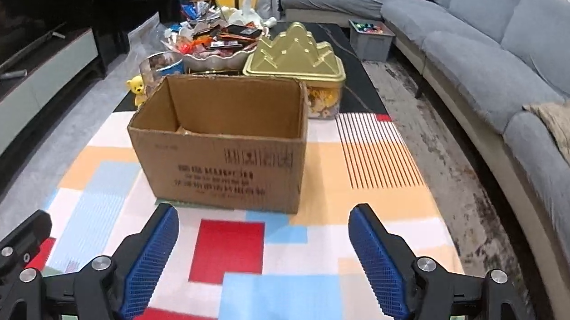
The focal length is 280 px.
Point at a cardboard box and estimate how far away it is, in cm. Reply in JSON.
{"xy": [215, 142], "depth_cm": 32.8}
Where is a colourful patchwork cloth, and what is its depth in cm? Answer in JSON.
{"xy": [263, 309], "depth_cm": 29.2}
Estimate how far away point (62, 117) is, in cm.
139.0
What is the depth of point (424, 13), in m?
1.418
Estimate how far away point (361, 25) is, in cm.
184.9
